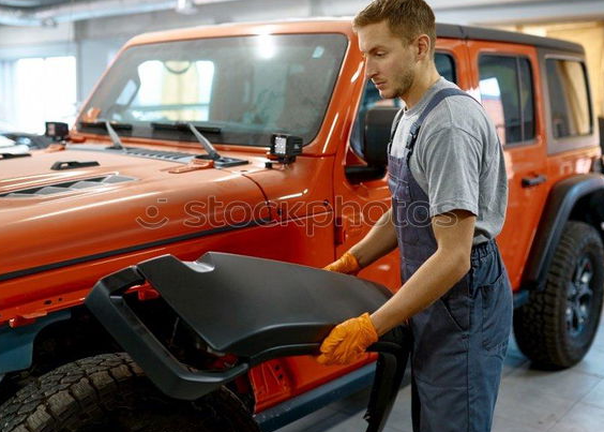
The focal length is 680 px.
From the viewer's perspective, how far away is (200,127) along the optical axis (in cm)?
287

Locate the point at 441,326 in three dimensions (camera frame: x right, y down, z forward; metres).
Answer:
(0.41, 0.32, 2.01)

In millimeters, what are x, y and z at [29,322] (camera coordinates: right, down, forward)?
(-716, 279, 1787)

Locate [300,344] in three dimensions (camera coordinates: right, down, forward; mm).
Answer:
(-4, 330, 1749)

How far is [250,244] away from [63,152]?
118 centimetres

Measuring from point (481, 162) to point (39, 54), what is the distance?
13.5 meters

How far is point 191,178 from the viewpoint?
91.5 inches

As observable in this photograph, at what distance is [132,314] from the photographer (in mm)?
1658

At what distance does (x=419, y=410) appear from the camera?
2146 mm

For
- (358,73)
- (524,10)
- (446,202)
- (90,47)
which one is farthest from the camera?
(90,47)

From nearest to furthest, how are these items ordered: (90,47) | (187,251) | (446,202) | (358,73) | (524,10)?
(446,202) < (187,251) < (358,73) < (524,10) < (90,47)

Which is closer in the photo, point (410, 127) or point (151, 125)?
point (410, 127)

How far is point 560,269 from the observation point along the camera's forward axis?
3.79 meters

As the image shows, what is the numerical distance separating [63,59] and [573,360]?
1173 centimetres

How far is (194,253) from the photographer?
2.13 m

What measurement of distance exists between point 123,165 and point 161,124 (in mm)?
487

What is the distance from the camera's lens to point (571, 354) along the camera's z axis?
4082 mm

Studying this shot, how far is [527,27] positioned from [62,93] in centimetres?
928

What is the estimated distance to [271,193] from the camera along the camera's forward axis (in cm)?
235

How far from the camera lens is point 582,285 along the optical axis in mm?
4086

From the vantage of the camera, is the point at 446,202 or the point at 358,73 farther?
the point at 358,73

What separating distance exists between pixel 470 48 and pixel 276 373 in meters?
1.77

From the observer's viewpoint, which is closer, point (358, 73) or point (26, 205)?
point (26, 205)
